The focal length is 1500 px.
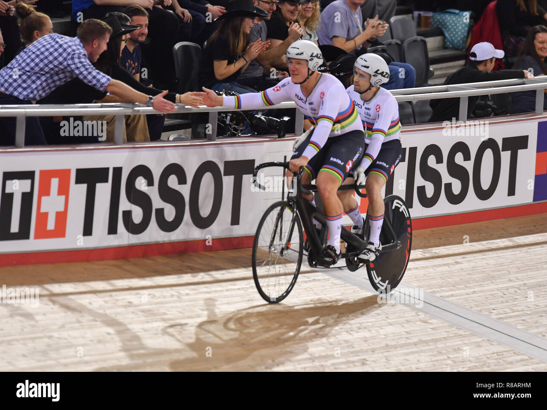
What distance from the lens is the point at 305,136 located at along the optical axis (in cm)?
1162

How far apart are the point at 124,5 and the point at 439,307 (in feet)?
16.8

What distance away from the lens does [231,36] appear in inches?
575

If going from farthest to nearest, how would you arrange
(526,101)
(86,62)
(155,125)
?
(526,101) > (155,125) > (86,62)

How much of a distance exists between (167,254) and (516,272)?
123 inches

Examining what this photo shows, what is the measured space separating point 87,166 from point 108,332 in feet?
8.05

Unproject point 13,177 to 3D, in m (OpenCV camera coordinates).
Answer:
(-2.04, -0.22, 11.78)

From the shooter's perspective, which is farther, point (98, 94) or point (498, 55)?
point (498, 55)

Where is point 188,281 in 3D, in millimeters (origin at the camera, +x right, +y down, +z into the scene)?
(-685, 621, 12172)

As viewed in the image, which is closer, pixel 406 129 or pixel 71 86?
pixel 71 86

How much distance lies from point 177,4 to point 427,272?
480cm

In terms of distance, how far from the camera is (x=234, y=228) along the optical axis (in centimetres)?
1368

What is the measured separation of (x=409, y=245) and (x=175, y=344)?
11.1ft

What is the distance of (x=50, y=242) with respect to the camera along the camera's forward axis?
12.2m

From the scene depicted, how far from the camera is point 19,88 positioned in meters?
12.1

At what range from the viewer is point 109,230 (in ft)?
41.2

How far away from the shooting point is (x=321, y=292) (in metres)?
12.2

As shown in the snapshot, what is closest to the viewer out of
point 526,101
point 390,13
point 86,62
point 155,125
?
point 86,62

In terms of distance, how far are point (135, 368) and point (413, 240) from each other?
6311 millimetres

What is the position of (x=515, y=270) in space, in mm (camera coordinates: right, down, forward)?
(2187, 591, 13570)

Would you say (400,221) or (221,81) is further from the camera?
(221,81)

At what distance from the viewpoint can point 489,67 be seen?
16515 millimetres
